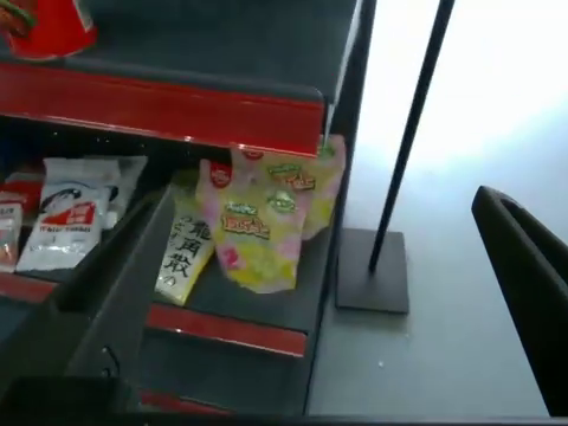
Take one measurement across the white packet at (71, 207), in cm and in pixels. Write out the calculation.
Actual span ≈ 20.7 cm
Endpoints: (56, 267), (84, 160)
Apparent span = √((84 − 56)² + (267 − 160)²) = 111 px
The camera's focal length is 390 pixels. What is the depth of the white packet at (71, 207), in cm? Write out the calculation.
Distance from the camera = focal length × actual span ÷ apparent span = 390 × 20.7 ÷ 111 = 72.7 cm
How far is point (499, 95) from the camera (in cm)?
175.9
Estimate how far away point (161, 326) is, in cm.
64.8
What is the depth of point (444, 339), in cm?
114.0
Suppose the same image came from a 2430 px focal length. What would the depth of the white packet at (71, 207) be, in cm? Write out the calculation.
Distance from the camera = focal length × actual span ÷ apparent span = 2430 × 20.7 ÷ 111 = 453.2 cm
